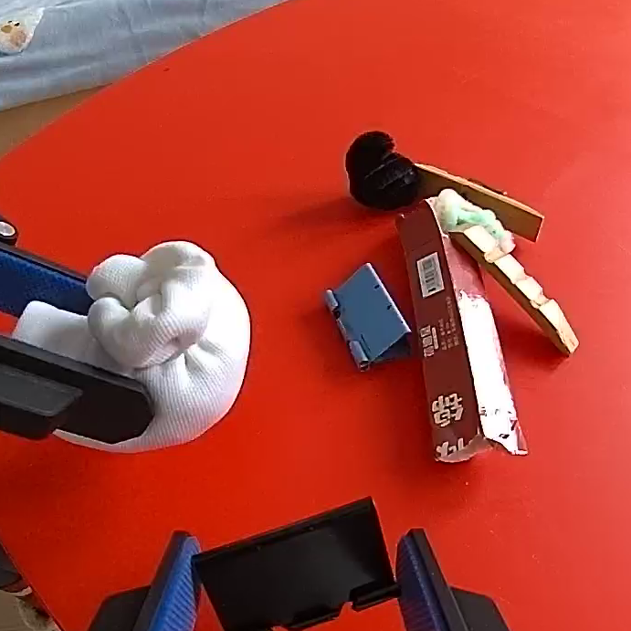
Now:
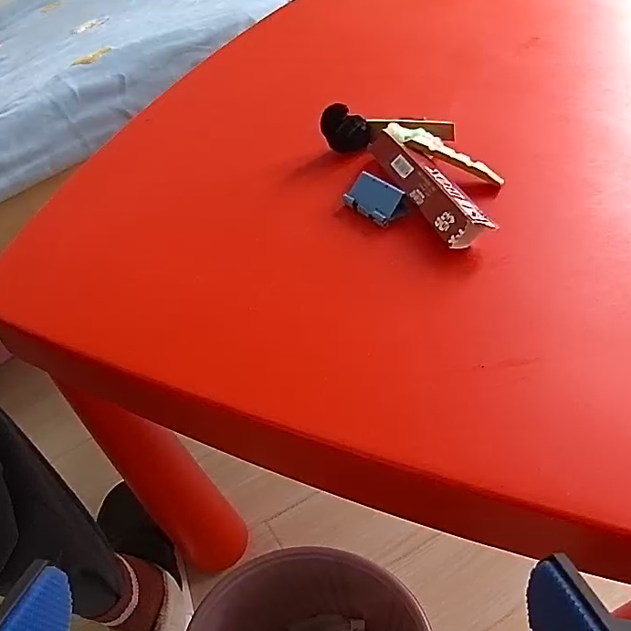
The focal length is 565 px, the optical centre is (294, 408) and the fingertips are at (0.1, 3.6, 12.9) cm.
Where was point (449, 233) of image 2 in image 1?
[445, 435]
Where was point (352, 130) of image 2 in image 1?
[390, 179]
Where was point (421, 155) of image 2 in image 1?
[466, 265]
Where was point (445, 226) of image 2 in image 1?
[444, 418]
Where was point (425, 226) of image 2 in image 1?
[419, 399]
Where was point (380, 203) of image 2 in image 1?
[370, 329]
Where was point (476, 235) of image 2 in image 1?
[482, 452]
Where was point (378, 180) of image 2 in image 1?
[382, 288]
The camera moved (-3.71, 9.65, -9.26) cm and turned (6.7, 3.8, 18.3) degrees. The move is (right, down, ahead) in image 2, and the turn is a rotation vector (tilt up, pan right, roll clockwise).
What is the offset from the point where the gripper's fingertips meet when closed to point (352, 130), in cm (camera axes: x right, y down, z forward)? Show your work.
In image 1: (390, 179)
Lens distortion: too large to triangulate
Depth: about 30.5 cm
Right of the camera: about 3.5 cm
Down from the camera: about -16.5 cm
Offset = (right, down, depth) - fingertips = (3.5, -16.5, 30.5) - (0.1, 3.6, 12.9) = (3.4, -20.1, 17.6) cm
Would closing now pinch that exact spot? no
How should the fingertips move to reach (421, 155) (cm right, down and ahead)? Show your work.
In image 1: (466, 265)
Lens distortion: too large to triangulate
Depth: about 28.3 cm
Right of the camera: about 7.0 cm
Down from the camera: about -13.9 cm
Offset = (right, down, depth) - fingertips = (7.0, -13.9, 28.3) - (0.1, 3.6, 12.9) = (6.9, -17.5, 15.4) cm
Would closing now pinch that exact spot? no
